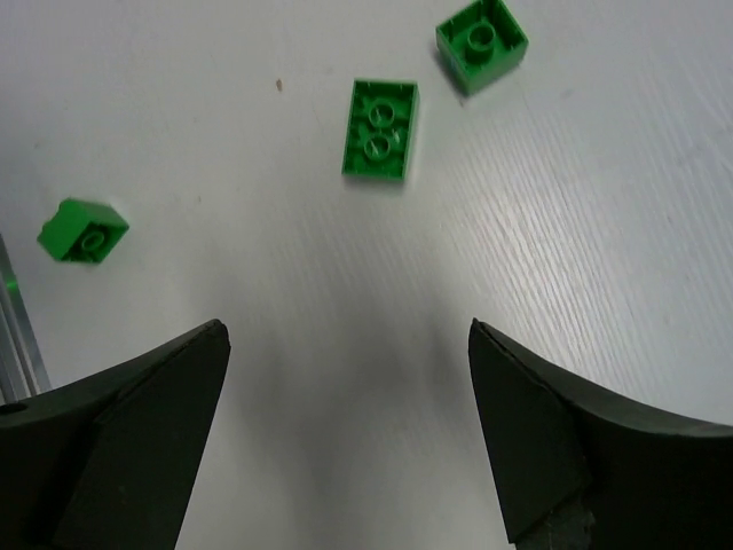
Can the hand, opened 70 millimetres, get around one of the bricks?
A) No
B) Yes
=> B
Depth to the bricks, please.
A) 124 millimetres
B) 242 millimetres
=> B
